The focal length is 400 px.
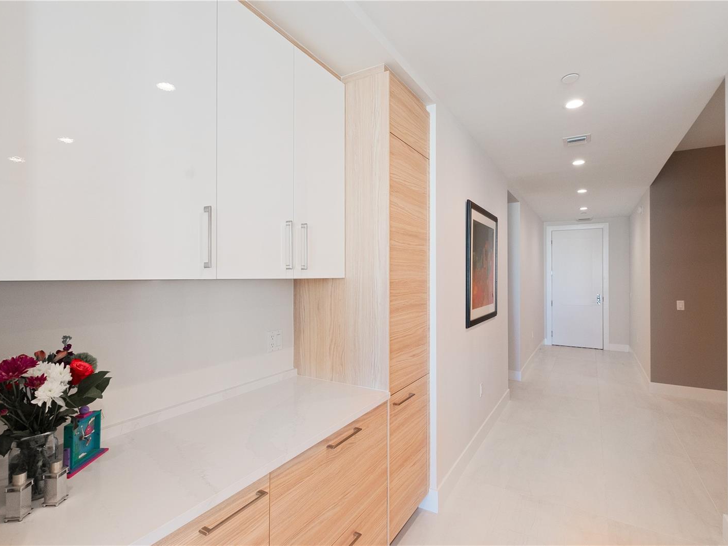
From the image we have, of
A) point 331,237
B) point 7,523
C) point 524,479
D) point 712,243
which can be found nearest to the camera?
point 7,523

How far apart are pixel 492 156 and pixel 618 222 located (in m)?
5.01

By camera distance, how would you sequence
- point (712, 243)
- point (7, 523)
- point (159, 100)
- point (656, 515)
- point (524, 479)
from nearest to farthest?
point (7, 523) → point (159, 100) → point (656, 515) → point (524, 479) → point (712, 243)

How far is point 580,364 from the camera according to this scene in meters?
6.15

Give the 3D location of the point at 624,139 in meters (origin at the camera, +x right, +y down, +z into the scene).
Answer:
(2.02, -1.04, 3.03)

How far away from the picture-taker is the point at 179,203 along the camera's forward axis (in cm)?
121

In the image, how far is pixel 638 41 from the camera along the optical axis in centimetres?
179

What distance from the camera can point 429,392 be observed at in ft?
7.76

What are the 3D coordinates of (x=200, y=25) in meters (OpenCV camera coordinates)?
(-0.52, -0.79, 1.28)

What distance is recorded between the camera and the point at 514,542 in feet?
6.93

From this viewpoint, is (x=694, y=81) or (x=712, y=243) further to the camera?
(x=712, y=243)

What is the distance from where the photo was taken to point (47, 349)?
4.02 ft

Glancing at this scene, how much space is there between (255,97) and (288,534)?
1519 mm

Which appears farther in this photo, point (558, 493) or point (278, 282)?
point (558, 493)

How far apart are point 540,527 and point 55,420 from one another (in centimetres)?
239

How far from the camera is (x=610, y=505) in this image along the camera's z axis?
2425mm

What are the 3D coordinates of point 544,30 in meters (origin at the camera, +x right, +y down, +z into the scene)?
(0.79, -1.06, 1.72)

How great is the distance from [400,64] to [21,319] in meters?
1.81

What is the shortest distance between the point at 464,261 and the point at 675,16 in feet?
5.60

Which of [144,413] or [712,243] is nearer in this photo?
[144,413]

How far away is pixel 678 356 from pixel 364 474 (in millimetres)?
4596

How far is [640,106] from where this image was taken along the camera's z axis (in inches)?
96.6

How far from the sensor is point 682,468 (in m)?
2.86
